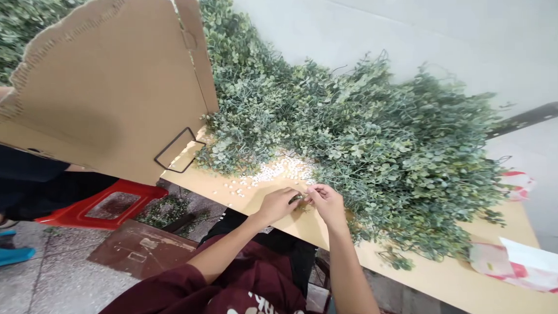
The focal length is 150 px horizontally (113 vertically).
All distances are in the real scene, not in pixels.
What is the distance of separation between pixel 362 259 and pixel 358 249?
0.093 ft

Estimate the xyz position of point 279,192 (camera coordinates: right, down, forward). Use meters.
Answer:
(-0.001, 0.121, 0.390)

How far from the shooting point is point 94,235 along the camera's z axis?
82.6cm

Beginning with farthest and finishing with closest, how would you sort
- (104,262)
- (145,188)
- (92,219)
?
1. (145,188)
2. (92,219)
3. (104,262)

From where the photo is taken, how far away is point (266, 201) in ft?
1.24

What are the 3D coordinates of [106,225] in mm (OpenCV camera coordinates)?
(-837, 440, 631)

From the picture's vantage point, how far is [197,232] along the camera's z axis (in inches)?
36.84

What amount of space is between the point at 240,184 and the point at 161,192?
95.1 cm

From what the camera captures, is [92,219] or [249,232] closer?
[249,232]

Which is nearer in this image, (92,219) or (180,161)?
(180,161)

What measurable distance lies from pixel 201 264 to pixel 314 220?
29.9cm

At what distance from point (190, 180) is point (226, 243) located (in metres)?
0.23

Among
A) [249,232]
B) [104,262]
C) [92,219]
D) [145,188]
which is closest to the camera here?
[249,232]

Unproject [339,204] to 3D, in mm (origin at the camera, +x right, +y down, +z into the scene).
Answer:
(134, 146, 360)

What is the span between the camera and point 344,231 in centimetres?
33.6

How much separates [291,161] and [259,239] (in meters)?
0.36

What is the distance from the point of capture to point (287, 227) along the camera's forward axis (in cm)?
40.1

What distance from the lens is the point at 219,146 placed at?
1.183 ft

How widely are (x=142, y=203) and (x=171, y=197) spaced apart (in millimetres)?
182

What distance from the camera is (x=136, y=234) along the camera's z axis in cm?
47.3

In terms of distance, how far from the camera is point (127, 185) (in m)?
0.69

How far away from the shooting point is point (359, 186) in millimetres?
437
